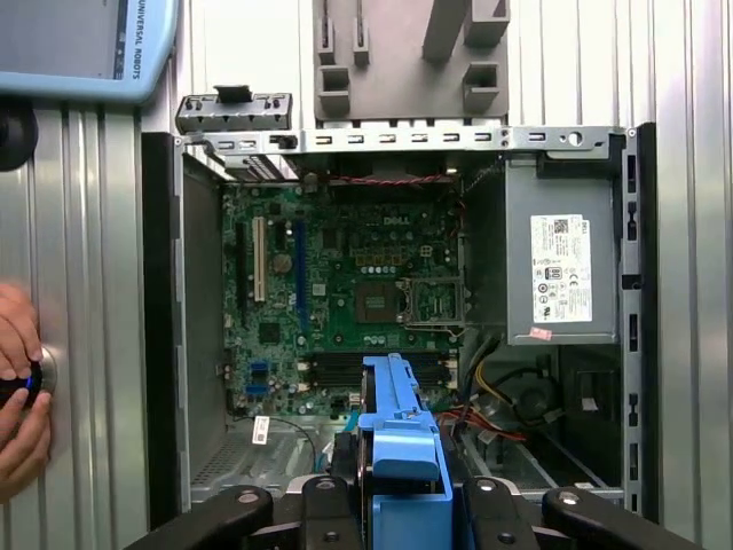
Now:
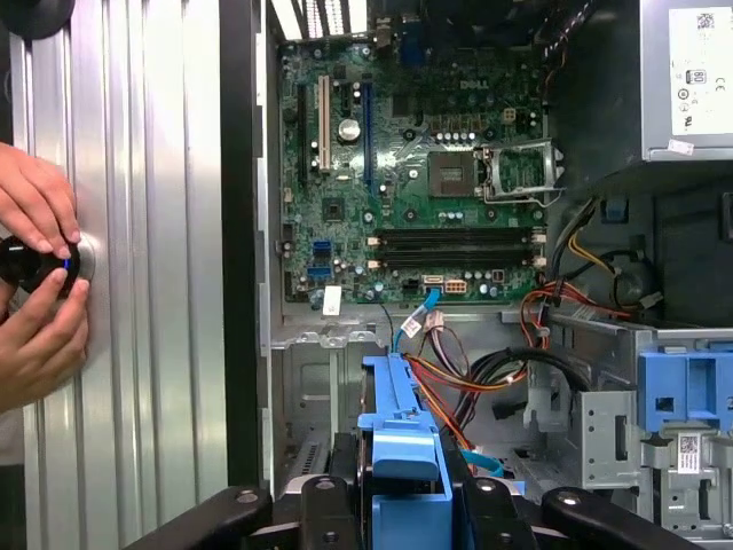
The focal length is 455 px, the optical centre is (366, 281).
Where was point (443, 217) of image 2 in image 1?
[368, 340]
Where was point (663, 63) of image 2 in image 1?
[526, 261]
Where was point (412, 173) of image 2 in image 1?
[340, 302]
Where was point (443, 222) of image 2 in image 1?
[368, 345]
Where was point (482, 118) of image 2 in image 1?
[403, 251]
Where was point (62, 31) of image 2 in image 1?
[26, 165]
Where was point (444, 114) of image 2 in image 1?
[369, 247]
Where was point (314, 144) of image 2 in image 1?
[250, 276]
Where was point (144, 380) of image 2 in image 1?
[103, 483]
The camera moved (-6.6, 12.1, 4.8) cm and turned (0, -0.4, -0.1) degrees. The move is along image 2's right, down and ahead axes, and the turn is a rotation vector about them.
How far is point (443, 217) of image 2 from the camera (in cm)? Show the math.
Match in image 1: (368, 340)
Lens distortion: small
Without the rotation = (368, 340) rotated by (0, 0.4, 0.1) degrees = (371, 340)
Shift in y = 340 − 217 = 123 px
Pixels from centre = 340 − 281 = 59 px
Depth = (focal length × move down − pixels from centre × move ahead) ÷ shift = (455 × 12.1 − 59 × 4.8) ÷ 123 = (5505.5 − 283.2) ÷ 123 = 5222.3 ÷ 123 = 42.5 cm
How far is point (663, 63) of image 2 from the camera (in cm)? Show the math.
Match in image 1: (526, 261)
Lens distortion: small
Without the rotation = (526, 261) rotated by (0, 0.4, 0.1) degrees = (530, 261)
Shift in y = 261 − 63 = 198 px
Pixels from centre = 261 − 281 = -20 px
Depth = (focal length × move down − pixels from centre × move ahead) ÷ shift = (455 × 12.1 − (-20) × 4.8) ÷ 198 = (5505.5 − (-96)) ÷ 198 = 5601.5 ÷ 198 = 28.3 cm
